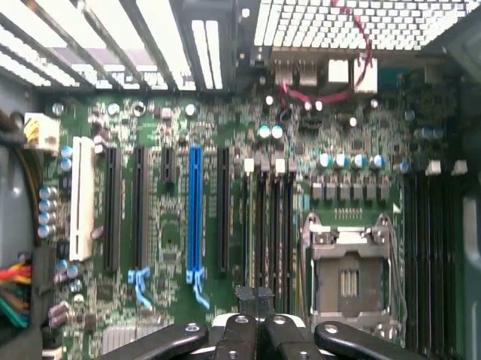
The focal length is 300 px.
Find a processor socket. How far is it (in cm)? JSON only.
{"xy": [347, 279], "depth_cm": 22.5}
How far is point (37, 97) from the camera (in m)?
0.223
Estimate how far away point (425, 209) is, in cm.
22.8
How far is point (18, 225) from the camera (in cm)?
20.7
